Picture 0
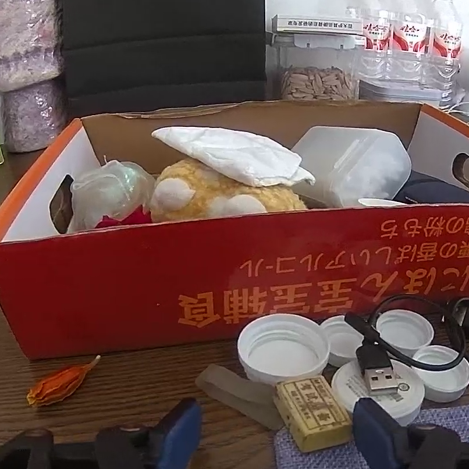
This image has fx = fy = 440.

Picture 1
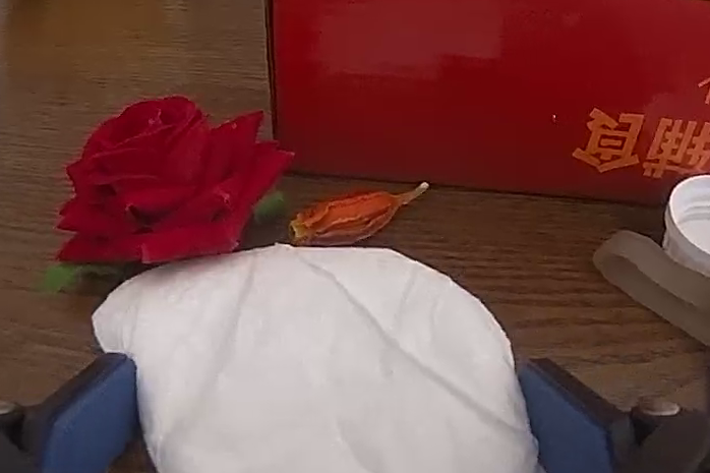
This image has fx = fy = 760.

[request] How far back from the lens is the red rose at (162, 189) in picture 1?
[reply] 17.5 cm
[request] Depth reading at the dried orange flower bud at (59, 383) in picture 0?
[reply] 17.6 cm
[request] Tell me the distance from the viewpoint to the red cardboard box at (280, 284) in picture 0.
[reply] 19.7 cm
